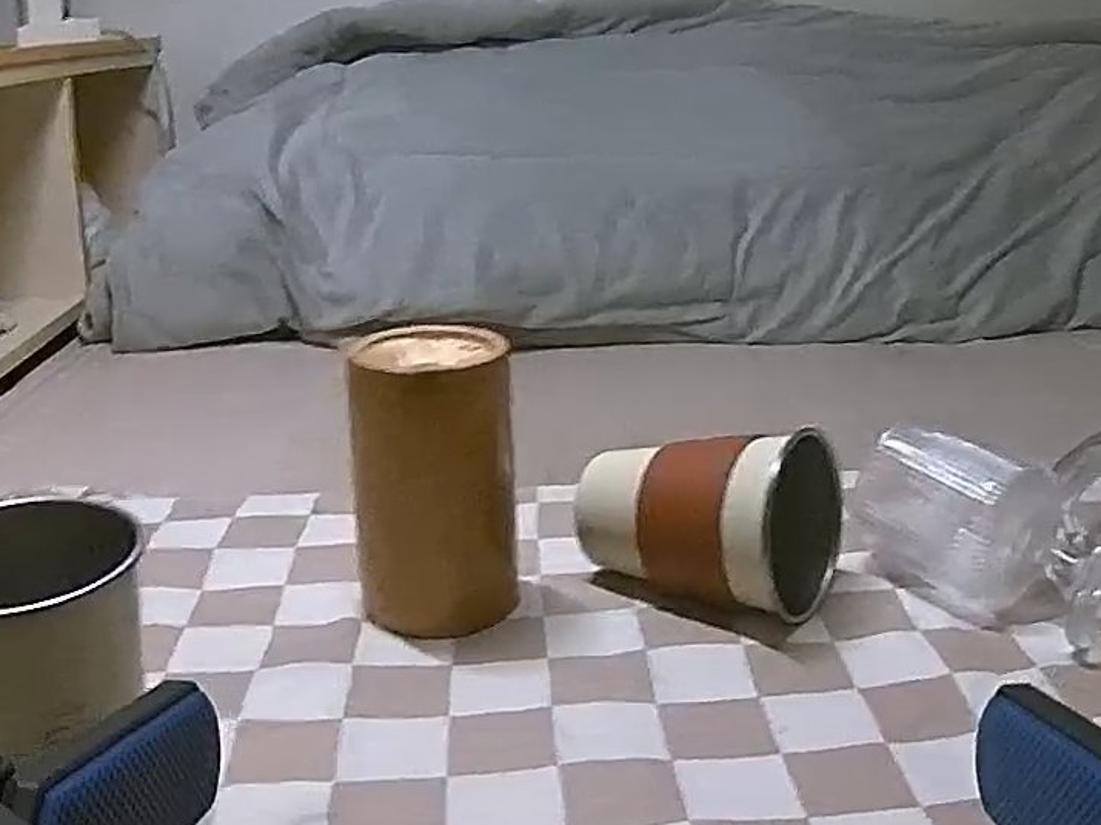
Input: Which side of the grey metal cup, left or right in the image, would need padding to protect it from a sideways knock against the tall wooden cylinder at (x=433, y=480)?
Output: right
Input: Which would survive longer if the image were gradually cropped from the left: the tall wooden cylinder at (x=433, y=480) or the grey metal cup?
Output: the tall wooden cylinder
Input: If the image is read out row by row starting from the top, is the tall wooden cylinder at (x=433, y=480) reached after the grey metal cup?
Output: no
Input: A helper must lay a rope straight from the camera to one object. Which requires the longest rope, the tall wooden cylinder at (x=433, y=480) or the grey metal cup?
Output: the tall wooden cylinder
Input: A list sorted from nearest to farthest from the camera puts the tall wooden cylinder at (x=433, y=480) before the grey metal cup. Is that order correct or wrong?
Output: wrong
